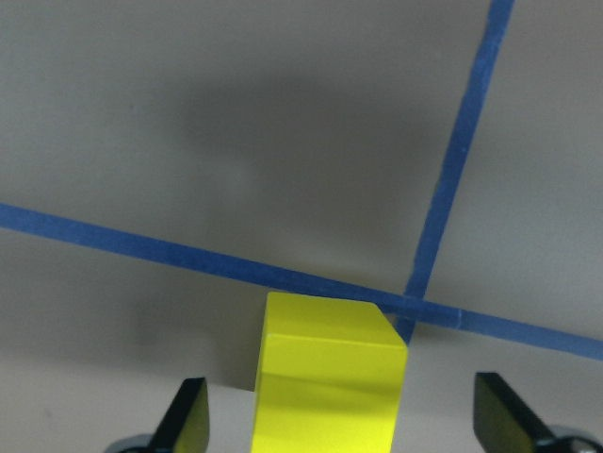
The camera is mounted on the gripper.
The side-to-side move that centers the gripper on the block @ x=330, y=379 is 0.4 cm to the left.
